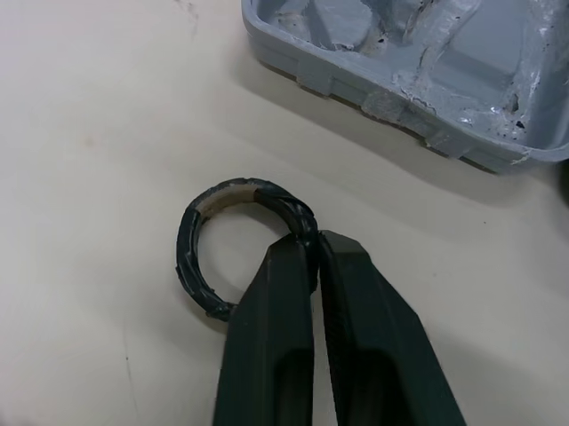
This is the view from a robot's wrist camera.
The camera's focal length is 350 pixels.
**Taking 20 cm as the threshold, is the black tape roll located at column 196, row 232 beyond it from the camera? (Y/N)**
N

**distance from camera to the spot at pixel column 513, row 118 (cm)?**
12.9

**What's the camera depth reading for the spot at pixel column 272, row 19 (cm)?**
12.7

**Please tell me the depth of the spot at pixel column 449, row 95 as seen from the camera. Answer in cm.**
13.0

**What's the camera depth reading for the spot at pixel column 561, row 248 (cm)?**
12.2

**Need depth of the spot at pixel column 418, row 52 from the camera. Answer in cm.**
13.3

